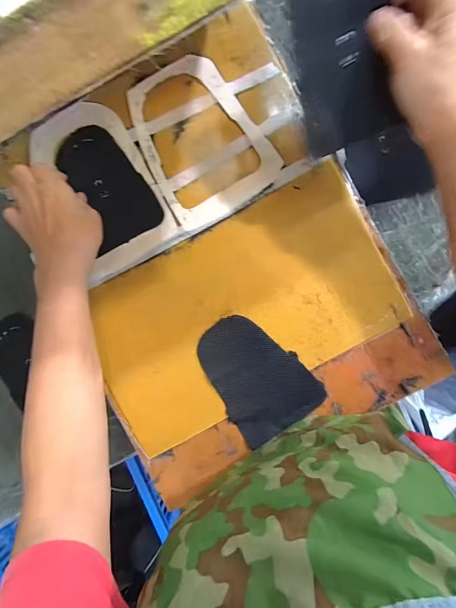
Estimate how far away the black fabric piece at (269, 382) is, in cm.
34.1
